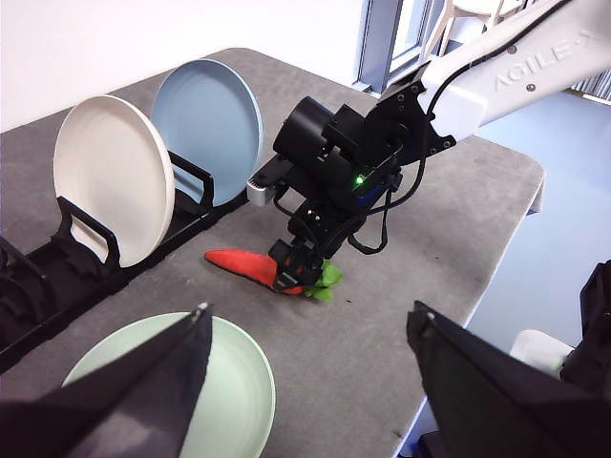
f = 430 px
**Question:** Need the closer of the green plate at (240, 381) and the carrot at (240, 264) to the camera.
**Answer:** the green plate

**Question:** How far is the point at (51, 46) from where the picture was taken?
**Answer:** approximately 0.742 metres

**Question:** Estimate the camera's range to the point at (460, 310).
**Answer:** approximately 0.545 metres

**Question:** Distance of the point at (510, 61) from the lens?
**Answer:** approximately 0.319 metres

**Question:** Does the gap between the lens and the point at (389, 205) exceed 0.24 metres?
**Answer:** yes

**Question:** Report the depth value at the point at (534, 163).
**Answer:** approximately 0.807 metres

